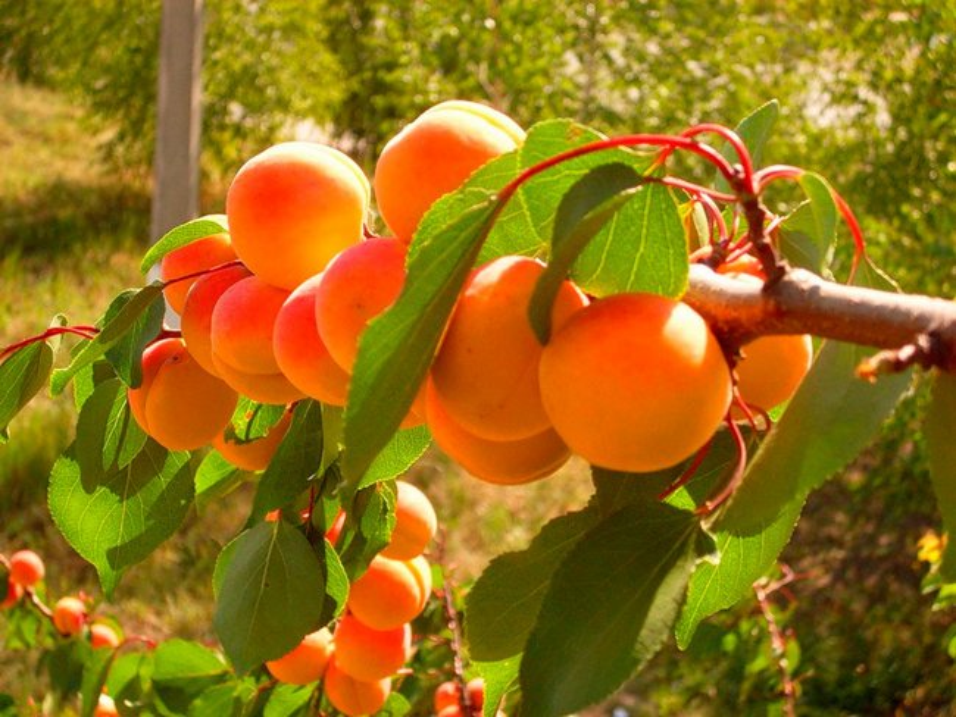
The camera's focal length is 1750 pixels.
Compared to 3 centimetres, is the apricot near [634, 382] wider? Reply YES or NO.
YES
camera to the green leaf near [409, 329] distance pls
about 41.5 centimetres
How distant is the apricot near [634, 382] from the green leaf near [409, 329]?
about 5.6 centimetres
